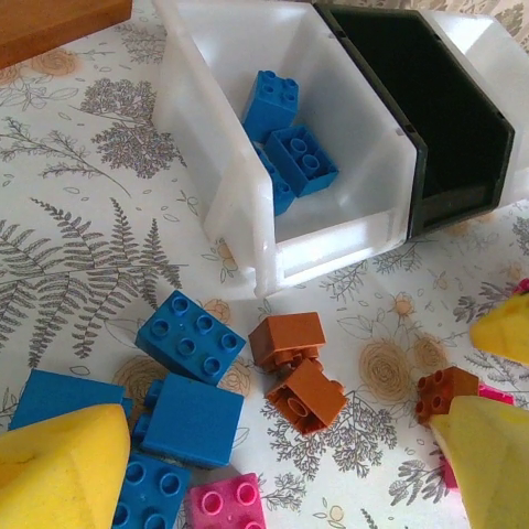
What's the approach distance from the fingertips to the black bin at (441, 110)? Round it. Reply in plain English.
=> To be level with the black bin at (441, 110), the gripper must still advance 32 cm.
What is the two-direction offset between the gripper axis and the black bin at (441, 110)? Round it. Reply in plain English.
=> To center the black bin at (441, 110) on the tool axis, the gripper moves 14 cm right and 3 cm up.
